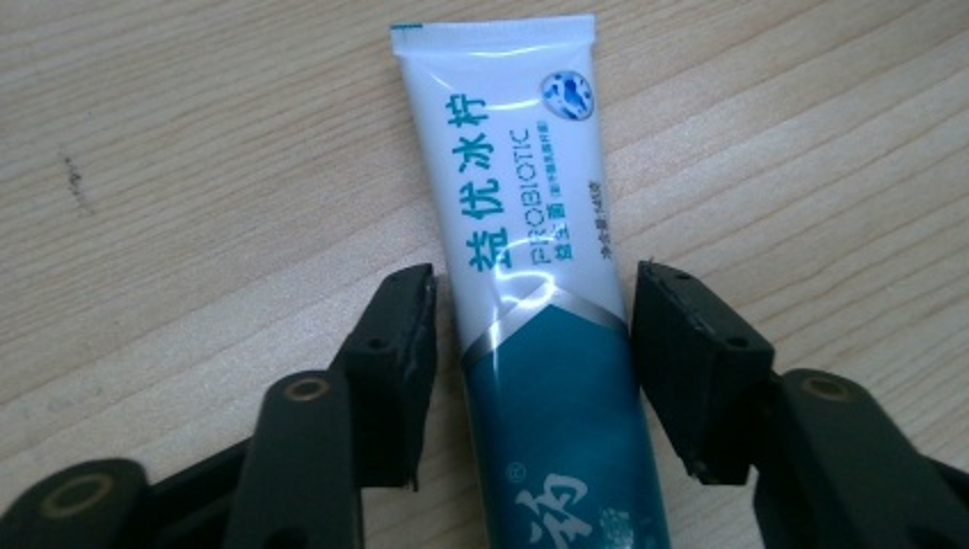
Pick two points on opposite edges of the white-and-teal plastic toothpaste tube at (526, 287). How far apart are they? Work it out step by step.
Physical size ≈ 3.3 cm
Edges: (454, 298), (617, 274)
Size in the image = sqrt((617 - 454)^2 + (298 - 274)^2) = 165 px
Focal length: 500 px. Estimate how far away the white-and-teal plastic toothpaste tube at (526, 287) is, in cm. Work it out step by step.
Distance = focal length * physical size / size in the image = 500 * 3.3 / 165 = 10.0 cm
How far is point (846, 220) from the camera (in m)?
0.113
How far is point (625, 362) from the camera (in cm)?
8.5
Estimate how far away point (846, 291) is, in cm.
11.1
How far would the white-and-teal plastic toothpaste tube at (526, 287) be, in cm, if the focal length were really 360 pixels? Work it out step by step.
Distance = focal length * physical size / size in the image = 360 * 3.3 / 165 = 7.2 cm
